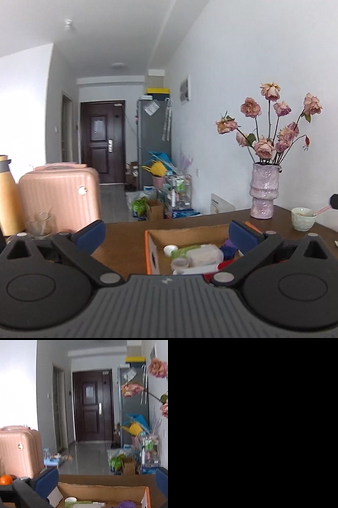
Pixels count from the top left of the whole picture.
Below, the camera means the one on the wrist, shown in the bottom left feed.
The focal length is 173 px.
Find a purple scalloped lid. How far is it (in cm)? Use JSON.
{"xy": [127, 506], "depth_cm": 48.8}
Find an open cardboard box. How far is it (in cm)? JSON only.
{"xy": [105, 493], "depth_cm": 53.8}
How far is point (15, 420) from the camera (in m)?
2.851
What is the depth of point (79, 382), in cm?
489.1
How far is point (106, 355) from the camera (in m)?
4.673
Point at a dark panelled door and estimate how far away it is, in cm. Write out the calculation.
Location: (92, 409)
Opposite edges: (73, 407), (113, 405)
Apparent size = sqrt((113 - 73)^2 + (407 - 405)^2) = 40 px
Actual size ≈ 115.0 cm
Distance = focal length * actual size / apparent size = 173 * 115.0 / 40 = 497.4 cm
